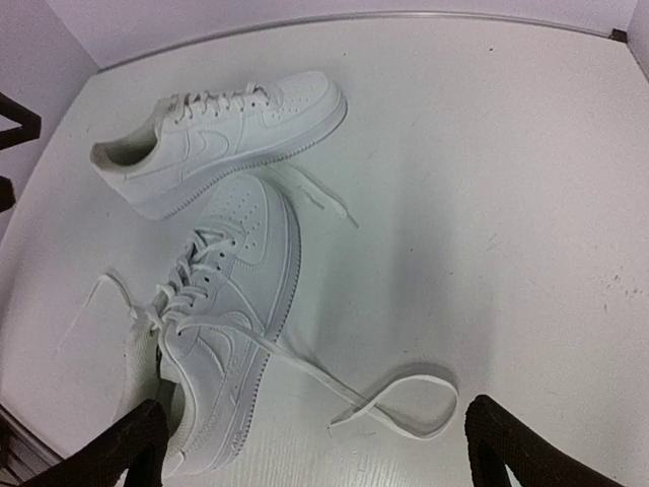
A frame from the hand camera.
To be in line with the shoe at (201,137), the fingertips should slide 11.6cm to the left.
As far as I can tell, the shoe at (201,137) is 32.2cm from the camera.
